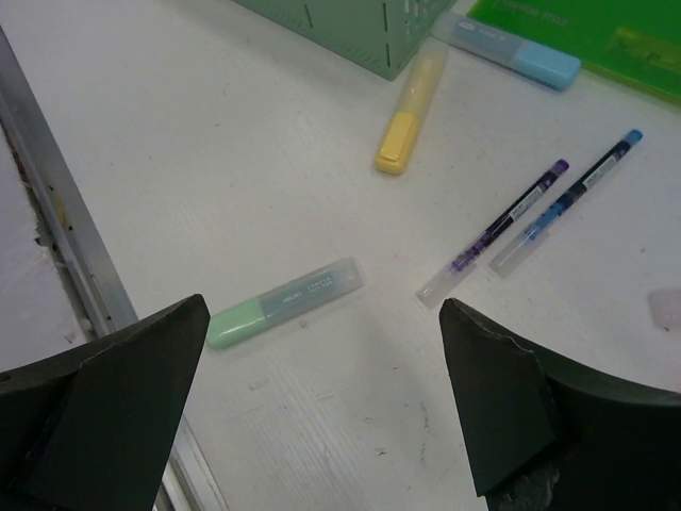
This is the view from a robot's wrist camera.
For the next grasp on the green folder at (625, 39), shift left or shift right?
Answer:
Right, judging by the image.
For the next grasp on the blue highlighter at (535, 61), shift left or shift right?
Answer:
Right, judging by the image.
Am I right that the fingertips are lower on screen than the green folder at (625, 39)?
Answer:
Yep.
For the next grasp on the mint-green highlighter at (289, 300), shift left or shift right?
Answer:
Left, judging by the image.
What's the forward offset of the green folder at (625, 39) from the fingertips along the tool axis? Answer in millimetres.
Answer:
That'd be 246 millimetres.
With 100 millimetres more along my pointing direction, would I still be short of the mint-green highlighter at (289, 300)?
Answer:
nope
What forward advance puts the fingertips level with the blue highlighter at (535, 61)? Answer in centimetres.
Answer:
23.0 centimetres in the pointing direction.
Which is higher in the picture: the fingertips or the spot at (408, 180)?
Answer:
In the picture, the spot at (408, 180) appears higher than the fingertips.
